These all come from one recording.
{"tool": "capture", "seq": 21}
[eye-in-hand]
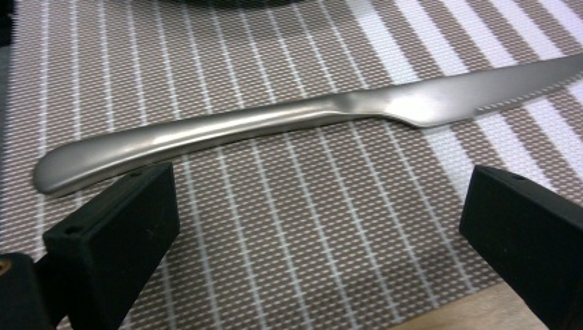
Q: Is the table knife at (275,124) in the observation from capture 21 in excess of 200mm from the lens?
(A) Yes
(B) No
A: B
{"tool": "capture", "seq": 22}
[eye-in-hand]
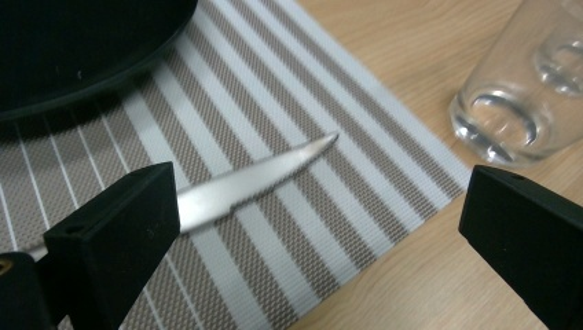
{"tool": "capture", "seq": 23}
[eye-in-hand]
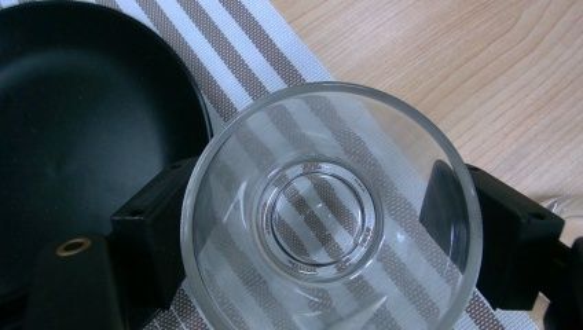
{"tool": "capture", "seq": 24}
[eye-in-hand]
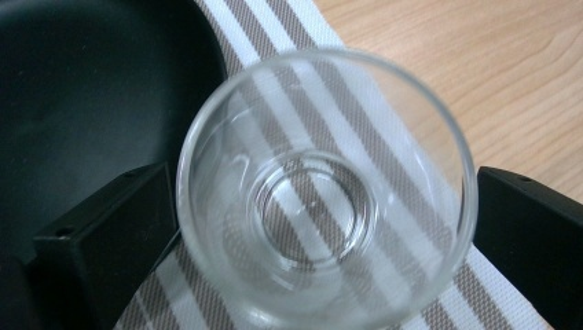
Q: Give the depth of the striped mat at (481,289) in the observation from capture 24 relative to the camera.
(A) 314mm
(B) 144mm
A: B
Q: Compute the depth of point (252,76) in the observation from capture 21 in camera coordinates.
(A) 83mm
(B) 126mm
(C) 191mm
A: B
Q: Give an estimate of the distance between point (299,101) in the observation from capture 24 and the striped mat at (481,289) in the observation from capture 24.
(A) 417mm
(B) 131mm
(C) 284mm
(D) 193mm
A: B
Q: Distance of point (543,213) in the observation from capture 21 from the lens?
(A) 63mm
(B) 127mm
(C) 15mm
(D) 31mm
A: A
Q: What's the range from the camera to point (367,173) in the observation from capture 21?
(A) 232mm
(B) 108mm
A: B
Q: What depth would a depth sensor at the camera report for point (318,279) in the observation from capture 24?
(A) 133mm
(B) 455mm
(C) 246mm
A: A
